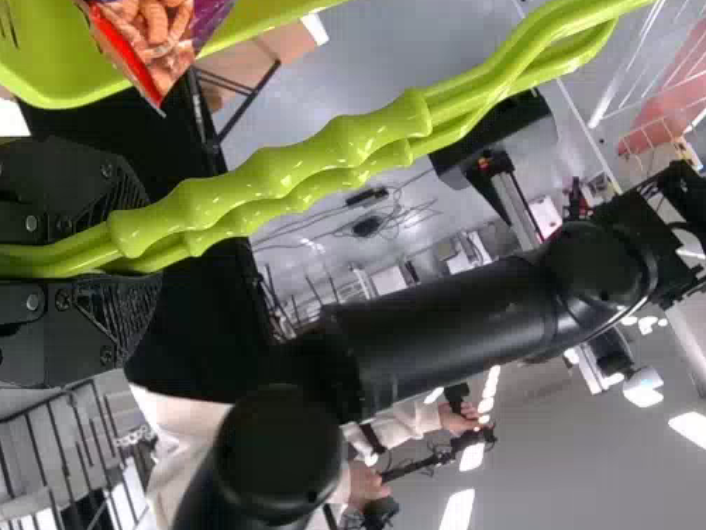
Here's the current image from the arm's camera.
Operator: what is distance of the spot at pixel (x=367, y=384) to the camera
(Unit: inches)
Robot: 14.1 inches.
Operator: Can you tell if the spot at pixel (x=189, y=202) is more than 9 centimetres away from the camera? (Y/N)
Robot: Y.
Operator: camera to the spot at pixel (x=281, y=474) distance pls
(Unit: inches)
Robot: 12.5 inches.
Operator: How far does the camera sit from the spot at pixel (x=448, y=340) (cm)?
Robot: 37.6 centimetres.
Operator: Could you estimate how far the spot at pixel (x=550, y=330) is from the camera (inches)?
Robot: 15.8 inches.
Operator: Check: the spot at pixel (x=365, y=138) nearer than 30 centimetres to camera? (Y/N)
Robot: Y.
